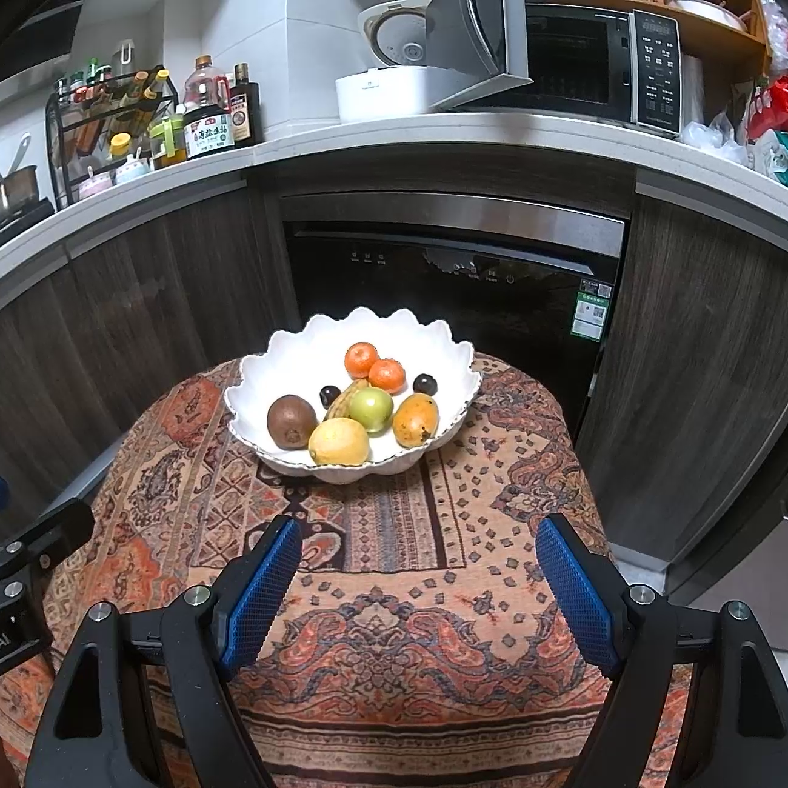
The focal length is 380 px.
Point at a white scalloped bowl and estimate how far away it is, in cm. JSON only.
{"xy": [303, 362], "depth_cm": 48.5}
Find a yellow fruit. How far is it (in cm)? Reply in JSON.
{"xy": [340, 441], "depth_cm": 33.9}
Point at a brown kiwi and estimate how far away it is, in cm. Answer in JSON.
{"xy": [293, 419], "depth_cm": 37.6}
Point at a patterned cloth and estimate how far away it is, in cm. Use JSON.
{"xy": [420, 655], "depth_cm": 24.0}
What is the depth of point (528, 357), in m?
0.56
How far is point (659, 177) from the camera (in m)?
0.30
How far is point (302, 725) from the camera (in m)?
0.19
